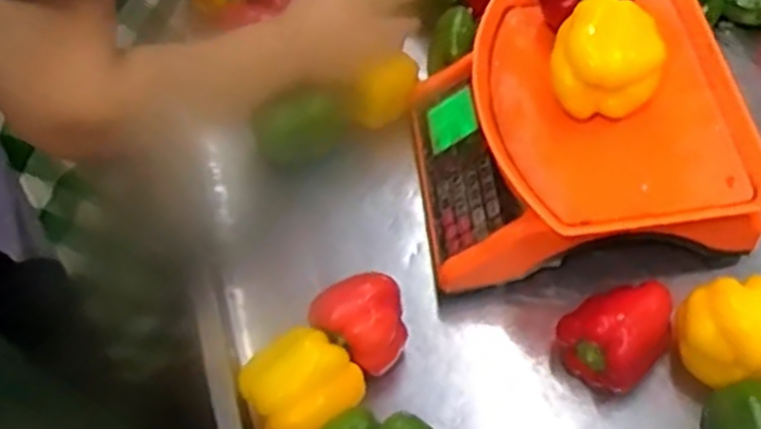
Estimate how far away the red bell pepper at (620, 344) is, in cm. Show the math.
Edges: (554, 337), (670, 337)
Real size ≈ 10.0 cm
Size in the image = 670 − 554 = 116 px
Focal length ≈ 790 px
Depth = focal length × real size ÷ size in the image = 790 × 10.0 ÷ 116 = 68.1 cm
